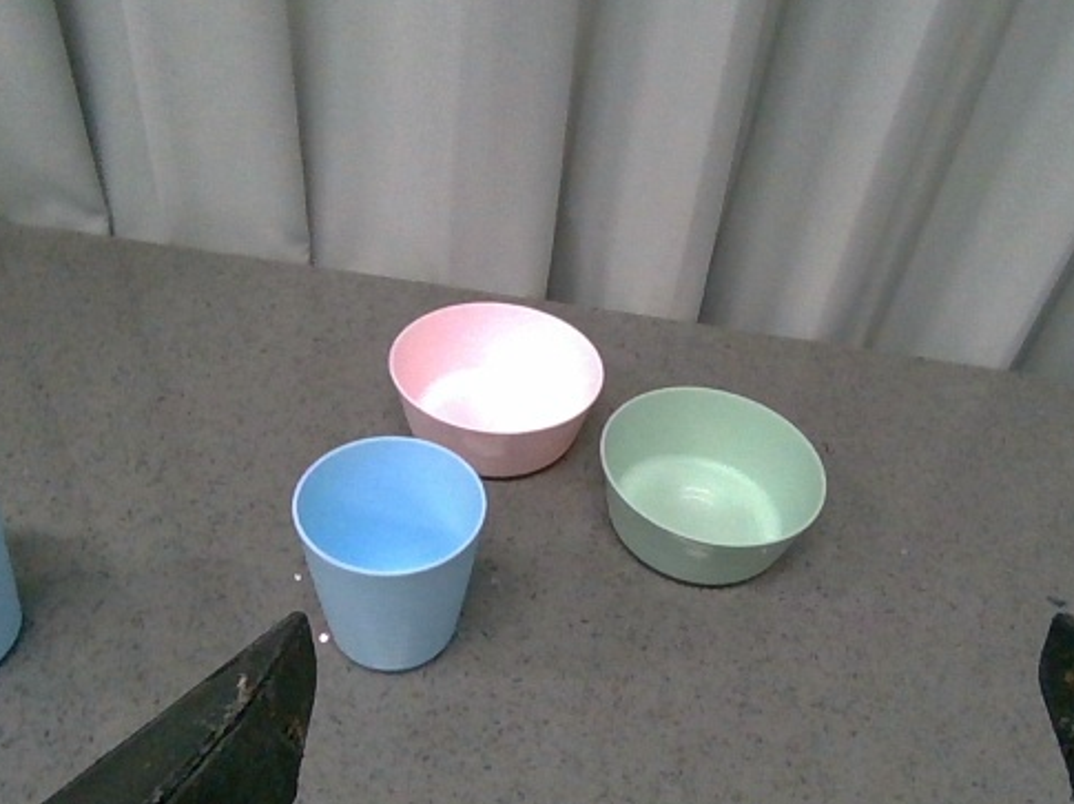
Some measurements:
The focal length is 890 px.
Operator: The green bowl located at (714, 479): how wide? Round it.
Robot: roughly 4 inches
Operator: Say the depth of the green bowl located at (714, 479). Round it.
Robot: roughly 20 inches
